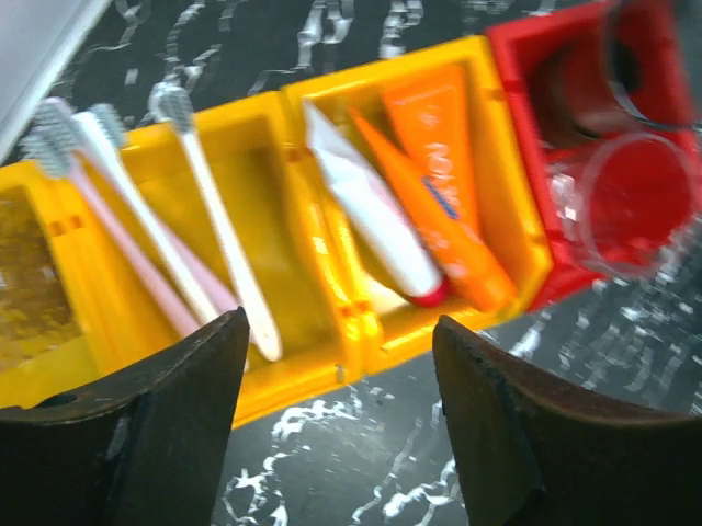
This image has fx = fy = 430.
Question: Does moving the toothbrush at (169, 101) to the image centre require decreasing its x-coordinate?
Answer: no

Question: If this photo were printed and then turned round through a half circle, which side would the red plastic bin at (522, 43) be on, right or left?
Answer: left

